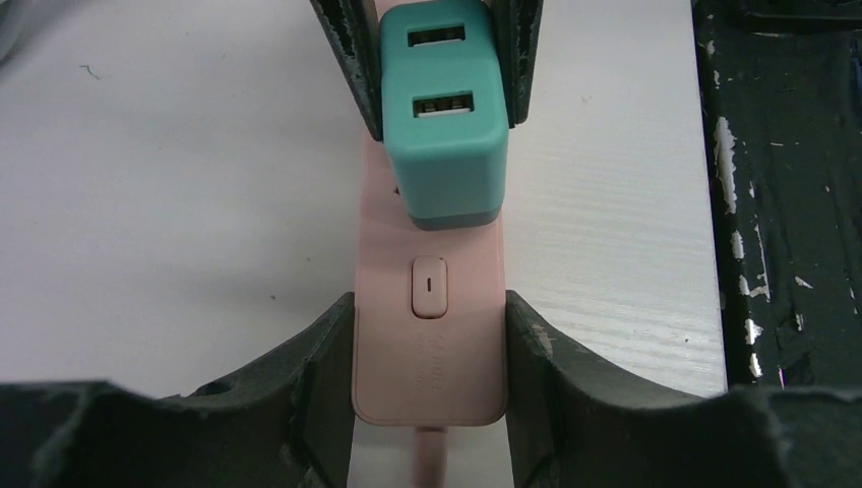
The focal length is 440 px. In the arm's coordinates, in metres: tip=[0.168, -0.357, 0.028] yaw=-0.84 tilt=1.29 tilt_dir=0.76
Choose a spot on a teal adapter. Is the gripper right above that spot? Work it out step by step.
Teal adapter: pixel (444, 97)
Going straight down, the gripper lands at: (432, 300)
Gap right in the image: about 0.012 m
Gap up in the image: about 0.022 m
Image right, in the arm's axes = (cos(yaw), sin(yaw)) = (cos(-0.84), sin(-0.84)) = (0.667, -0.745)
Image up, in the arm's axes = (-sin(yaw), cos(yaw)) = (0.745, 0.667)
Move = gap right * image right + gap up * image up = 0.012 * (0.667, -0.745) + 0.022 * (0.745, 0.667) = (0.024, 0.006) m
Target = tip + move = (0.168, -0.357) + (0.024, 0.006) = (0.192, -0.351) m
Distance to move = sqrt(0.024^2 + 0.006^2) = 0.025 m
Lined up (within 0.02 m)? 0.025 >= 0.02, so no
